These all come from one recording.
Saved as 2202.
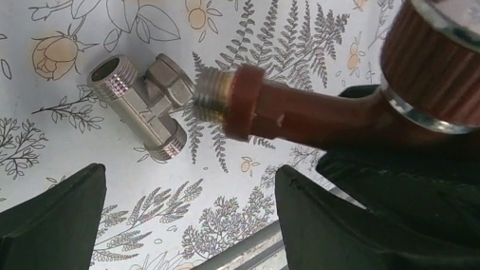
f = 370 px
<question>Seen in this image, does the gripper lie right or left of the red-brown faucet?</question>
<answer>left</answer>
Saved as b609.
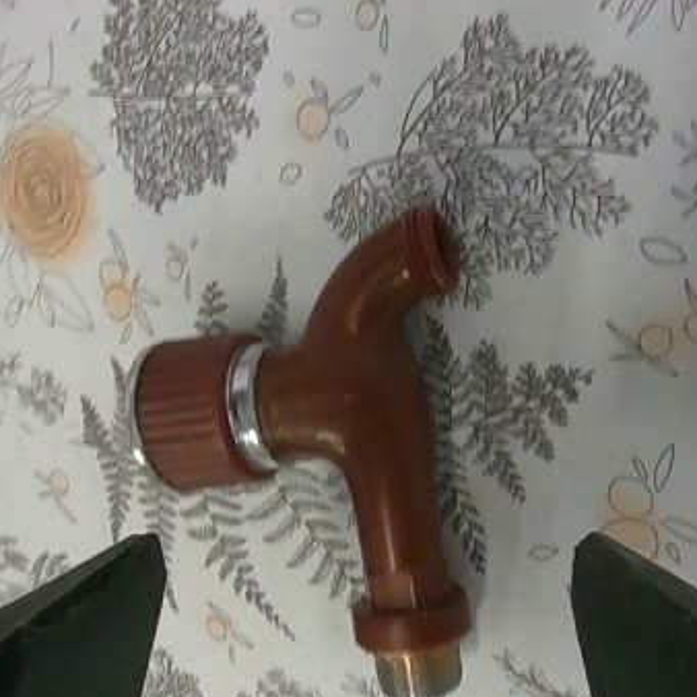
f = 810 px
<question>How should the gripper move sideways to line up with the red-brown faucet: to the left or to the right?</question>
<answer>left</answer>
